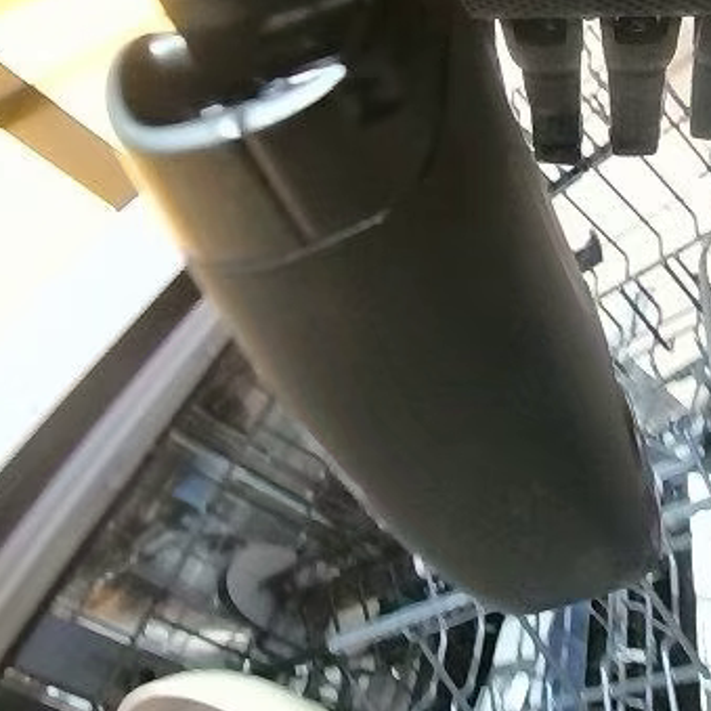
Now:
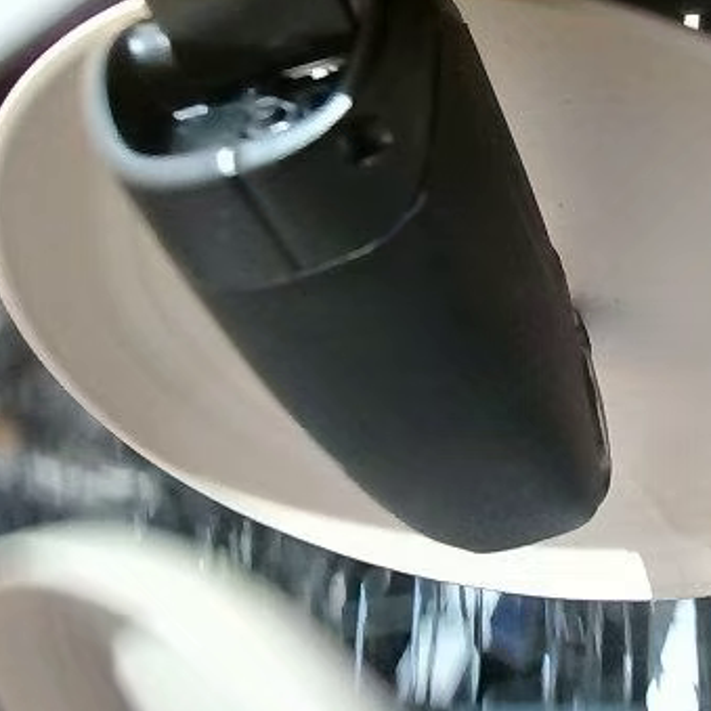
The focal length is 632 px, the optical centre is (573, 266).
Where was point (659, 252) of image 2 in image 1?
hidden
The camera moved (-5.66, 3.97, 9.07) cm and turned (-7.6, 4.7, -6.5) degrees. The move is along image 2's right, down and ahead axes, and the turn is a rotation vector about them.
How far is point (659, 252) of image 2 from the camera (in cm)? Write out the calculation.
In image 1: hidden, so can't triangulate
Depth by eye ≈ 11.9 cm
